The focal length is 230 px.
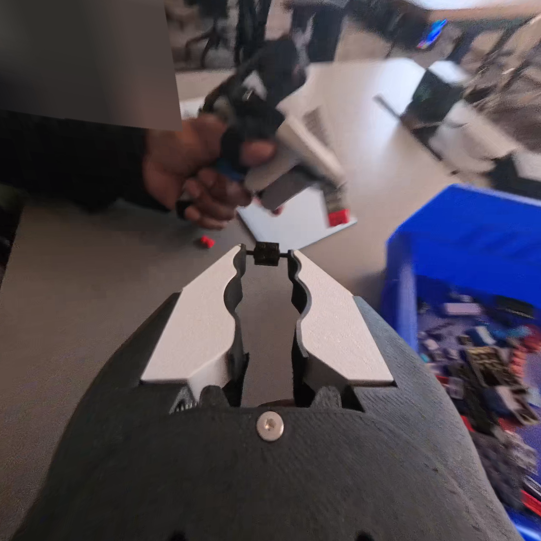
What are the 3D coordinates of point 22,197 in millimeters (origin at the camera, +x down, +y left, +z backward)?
(-92, 314, -288)

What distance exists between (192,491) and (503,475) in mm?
232

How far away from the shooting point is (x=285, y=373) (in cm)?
19.9

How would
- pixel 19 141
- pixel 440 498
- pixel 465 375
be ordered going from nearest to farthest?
pixel 440 498, pixel 465 375, pixel 19 141

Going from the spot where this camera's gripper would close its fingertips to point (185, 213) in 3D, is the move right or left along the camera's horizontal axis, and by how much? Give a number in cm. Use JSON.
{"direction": "left", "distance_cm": 8.0}

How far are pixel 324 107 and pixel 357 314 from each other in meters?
0.47

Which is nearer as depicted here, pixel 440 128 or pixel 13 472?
pixel 13 472

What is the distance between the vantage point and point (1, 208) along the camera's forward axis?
272 mm

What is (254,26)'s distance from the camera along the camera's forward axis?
0.91 metres

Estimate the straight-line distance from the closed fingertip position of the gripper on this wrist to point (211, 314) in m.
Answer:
0.08

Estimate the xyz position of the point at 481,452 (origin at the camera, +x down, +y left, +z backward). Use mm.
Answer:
(131, -152, -163)

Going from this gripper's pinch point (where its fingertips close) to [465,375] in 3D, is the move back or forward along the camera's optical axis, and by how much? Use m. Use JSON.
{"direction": "forward", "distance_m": 0.046}

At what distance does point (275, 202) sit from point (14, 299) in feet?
0.87

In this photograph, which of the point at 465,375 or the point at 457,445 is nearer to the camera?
the point at 457,445

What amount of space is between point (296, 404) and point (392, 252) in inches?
6.48

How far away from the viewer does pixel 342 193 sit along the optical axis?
16.6 centimetres

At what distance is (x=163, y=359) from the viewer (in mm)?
68

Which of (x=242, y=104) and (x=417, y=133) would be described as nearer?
(x=242, y=104)

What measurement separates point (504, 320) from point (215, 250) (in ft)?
1.00

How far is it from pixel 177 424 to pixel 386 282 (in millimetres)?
213

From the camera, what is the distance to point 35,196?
282 mm

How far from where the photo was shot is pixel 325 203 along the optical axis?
16.9 centimetres

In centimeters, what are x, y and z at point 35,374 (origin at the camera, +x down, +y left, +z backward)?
(8.6, 19.4, -18.8)

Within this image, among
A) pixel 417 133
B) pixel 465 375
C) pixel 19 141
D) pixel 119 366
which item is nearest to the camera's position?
pixel 119 366

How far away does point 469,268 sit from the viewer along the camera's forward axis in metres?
0.23

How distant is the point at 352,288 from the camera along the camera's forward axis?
0.802 ft

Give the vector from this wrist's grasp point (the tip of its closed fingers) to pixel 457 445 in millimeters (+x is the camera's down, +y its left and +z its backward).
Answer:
(55, -44, 101)
